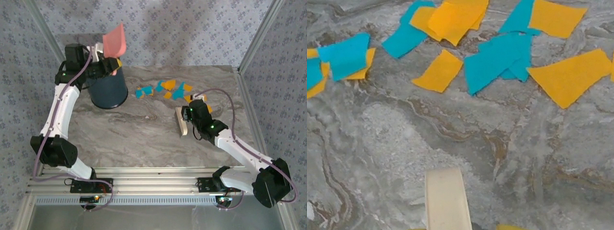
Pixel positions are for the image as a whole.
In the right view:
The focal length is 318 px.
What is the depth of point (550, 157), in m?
0.28
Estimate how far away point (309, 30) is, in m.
0.45
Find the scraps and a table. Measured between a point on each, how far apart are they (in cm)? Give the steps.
Scraps: at (498, 58), depth ≈ 34.3 cm
Table: at (401, 147), depth ≈ 32.0 cm
Gap in the image plane ≈ 13.8 cm
Depth gap = 34.3 - 32.0 = 2.3 cm
Total distance = sqrt(gap in the image plane^2 + depth gap^2) = sqrt(13.8^2 + 2.3^2) = 14.0 cm
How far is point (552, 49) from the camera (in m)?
0.33
